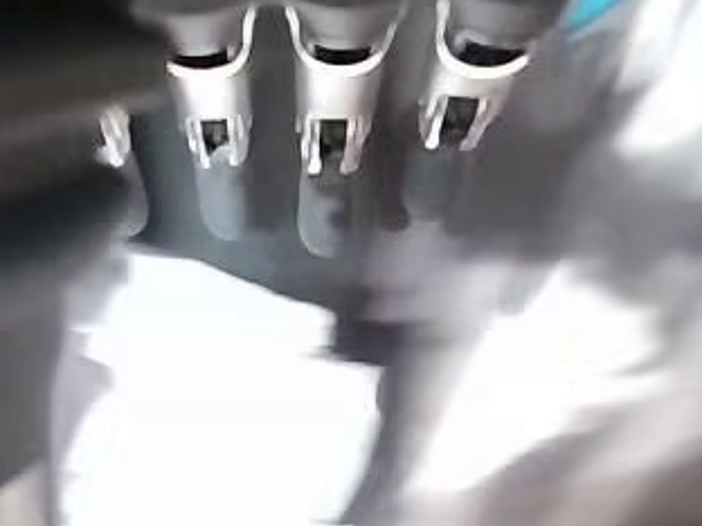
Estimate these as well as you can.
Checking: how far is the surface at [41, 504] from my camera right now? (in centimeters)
Approx. 7.5 cm
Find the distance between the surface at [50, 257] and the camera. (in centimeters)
Approx. 6.3 cm
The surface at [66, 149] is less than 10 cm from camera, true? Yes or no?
Yes
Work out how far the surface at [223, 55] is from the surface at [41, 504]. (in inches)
Approx. 3.6 in
